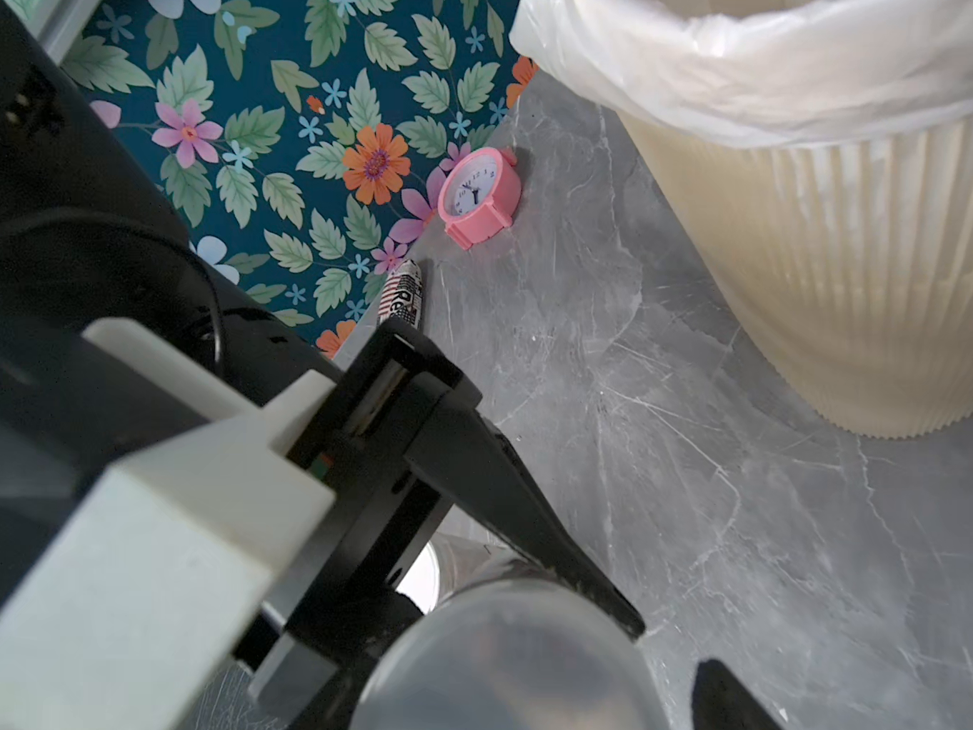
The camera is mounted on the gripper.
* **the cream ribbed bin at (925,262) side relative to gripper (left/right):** right
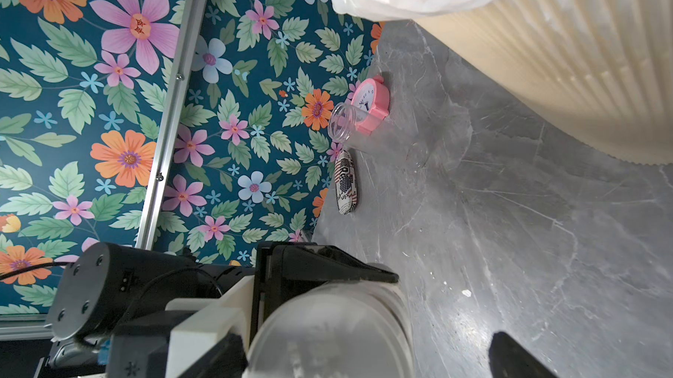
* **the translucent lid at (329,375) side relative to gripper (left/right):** left
